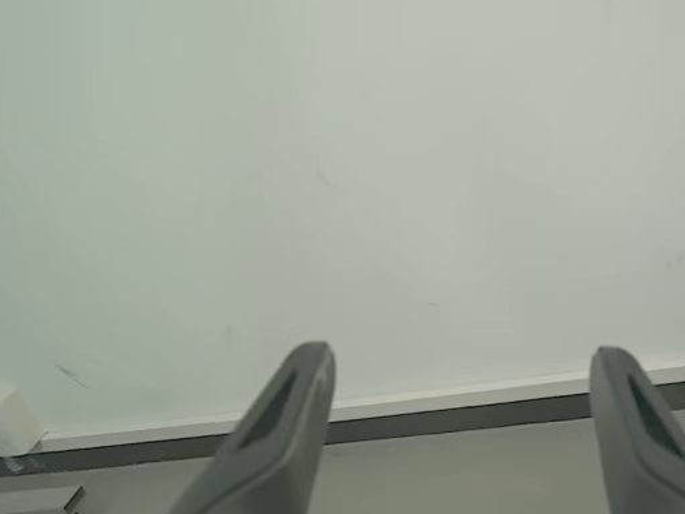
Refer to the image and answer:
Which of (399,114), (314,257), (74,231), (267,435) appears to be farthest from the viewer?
(74,231)

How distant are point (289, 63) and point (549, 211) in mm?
304

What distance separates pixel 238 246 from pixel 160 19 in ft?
0.820

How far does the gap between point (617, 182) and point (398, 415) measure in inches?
16.36

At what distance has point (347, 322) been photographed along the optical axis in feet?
2.693

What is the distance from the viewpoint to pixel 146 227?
842mm

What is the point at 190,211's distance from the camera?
81.2cm

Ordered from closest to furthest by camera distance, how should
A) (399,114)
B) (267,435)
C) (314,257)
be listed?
(267,435), (399,114), (314,257)

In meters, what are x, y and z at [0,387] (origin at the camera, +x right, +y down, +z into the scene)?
(-0.495, 0.194, 1.044)

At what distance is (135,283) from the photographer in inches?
34.91

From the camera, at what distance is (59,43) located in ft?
2.504

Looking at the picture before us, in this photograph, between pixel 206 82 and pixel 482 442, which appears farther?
pixel 482 442

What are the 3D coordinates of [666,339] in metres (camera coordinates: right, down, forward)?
(0.371, 0.093, 0.702)

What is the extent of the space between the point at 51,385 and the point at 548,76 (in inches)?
32.09

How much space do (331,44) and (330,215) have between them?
18.2 cm

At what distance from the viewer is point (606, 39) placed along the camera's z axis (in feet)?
1.932

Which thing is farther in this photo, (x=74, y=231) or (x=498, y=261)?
(x=74, y=231)

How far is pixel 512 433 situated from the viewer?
806 millimetres

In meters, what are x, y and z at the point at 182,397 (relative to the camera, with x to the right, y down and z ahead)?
(-0.222, 0.197, 0.960)

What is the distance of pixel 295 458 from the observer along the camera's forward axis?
89 mm

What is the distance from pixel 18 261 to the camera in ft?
3.034

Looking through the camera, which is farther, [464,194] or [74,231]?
[74,231]

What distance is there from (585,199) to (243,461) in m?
0.637
